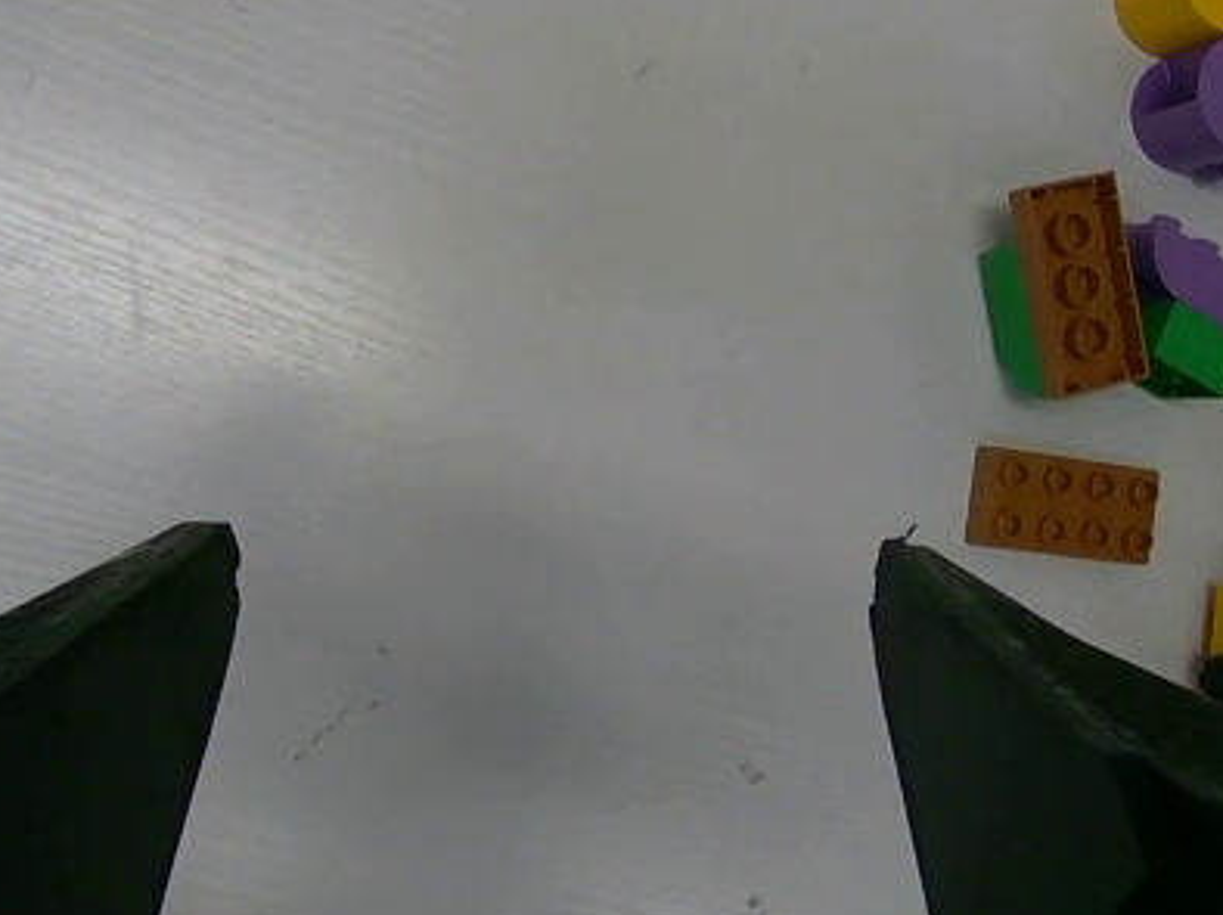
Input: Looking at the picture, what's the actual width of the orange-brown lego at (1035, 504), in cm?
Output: 2.9
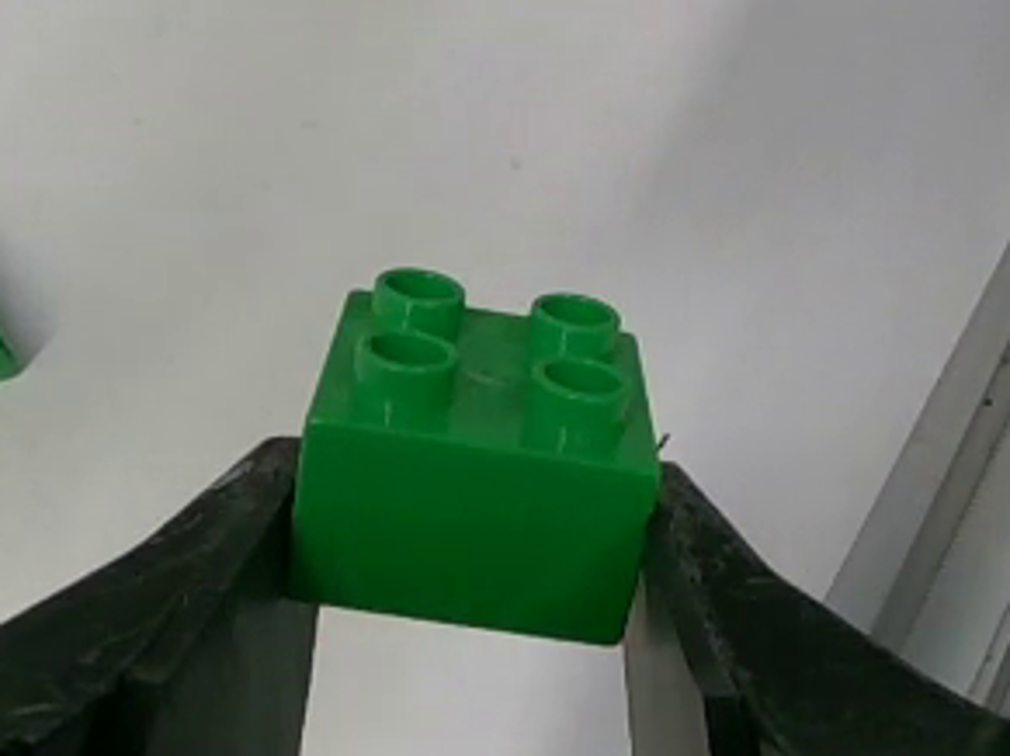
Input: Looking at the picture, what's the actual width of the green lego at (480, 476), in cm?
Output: 3.1
